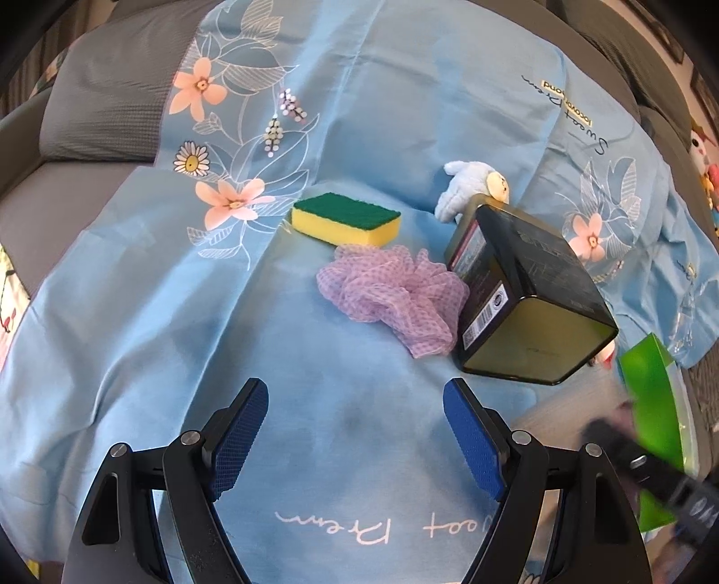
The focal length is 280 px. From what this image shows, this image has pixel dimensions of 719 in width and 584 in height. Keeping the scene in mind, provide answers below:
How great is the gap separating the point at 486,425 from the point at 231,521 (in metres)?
0.137

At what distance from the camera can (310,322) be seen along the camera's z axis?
0.200 meters

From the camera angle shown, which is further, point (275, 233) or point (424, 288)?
point (275, 233)

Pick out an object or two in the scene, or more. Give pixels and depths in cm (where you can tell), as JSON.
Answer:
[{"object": "light-blue floral bedsheet", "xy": [134, 314], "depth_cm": 17.0}, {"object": "pale-blue plush toy", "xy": [463, 189], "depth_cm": 24.2}, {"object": "yellow sponge", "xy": [346, 219], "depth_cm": 23.5}, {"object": "lilac mesh pouf", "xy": [391, 292]}]

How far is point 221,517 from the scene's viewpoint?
10.4 cm

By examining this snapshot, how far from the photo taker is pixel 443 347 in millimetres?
184

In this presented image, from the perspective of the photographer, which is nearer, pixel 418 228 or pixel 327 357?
pixel 327 357

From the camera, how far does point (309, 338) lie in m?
0.192

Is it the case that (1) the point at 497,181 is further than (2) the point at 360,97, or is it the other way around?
(2) the point at 360,97

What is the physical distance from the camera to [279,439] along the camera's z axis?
0.143m

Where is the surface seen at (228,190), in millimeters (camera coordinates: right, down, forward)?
(-169, -154, 316)

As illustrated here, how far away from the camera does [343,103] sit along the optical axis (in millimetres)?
265

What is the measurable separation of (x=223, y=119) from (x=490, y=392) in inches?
16.55

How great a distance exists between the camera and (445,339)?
0.171 m

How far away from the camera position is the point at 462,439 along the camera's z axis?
9.0cm

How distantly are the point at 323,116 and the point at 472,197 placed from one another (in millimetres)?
203

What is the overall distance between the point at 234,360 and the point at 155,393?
0.059 meters

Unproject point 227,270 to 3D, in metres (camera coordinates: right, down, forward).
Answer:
(-0.108, -0.030, 0.213)
